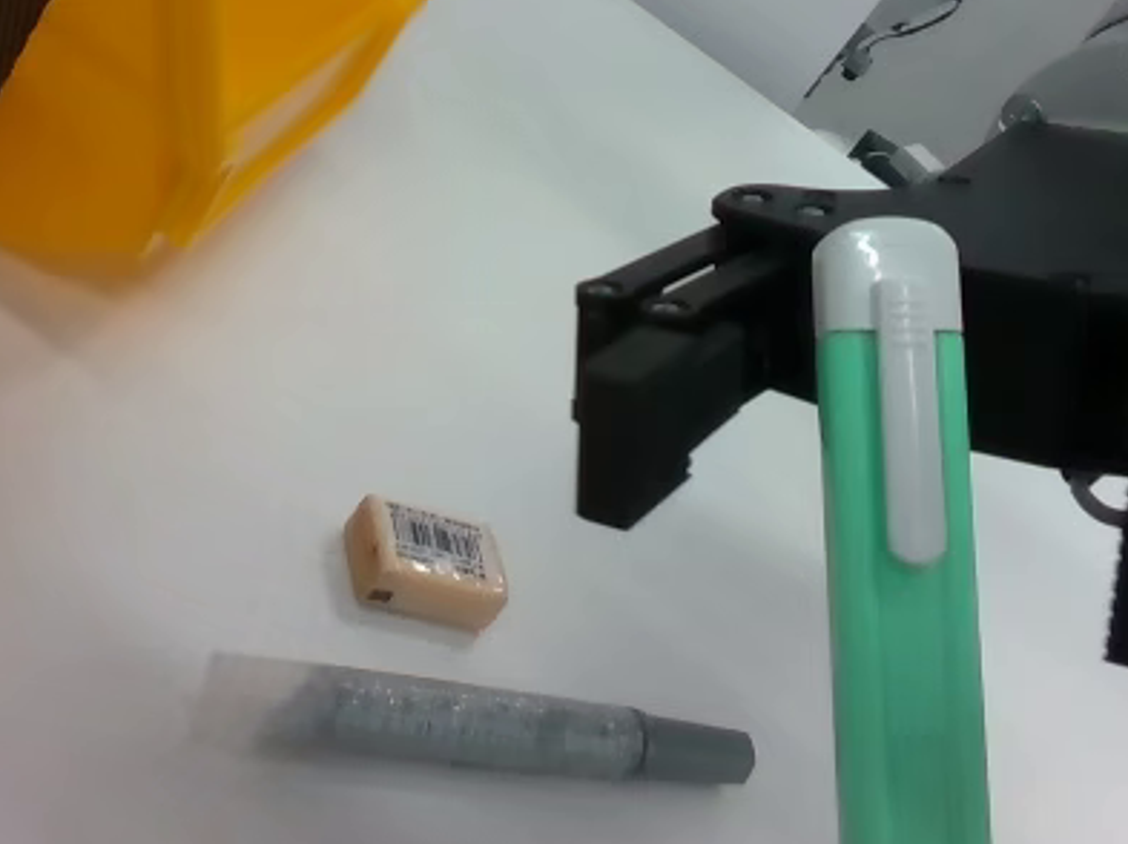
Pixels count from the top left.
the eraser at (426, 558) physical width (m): 0.023
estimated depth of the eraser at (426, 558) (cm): 36.7
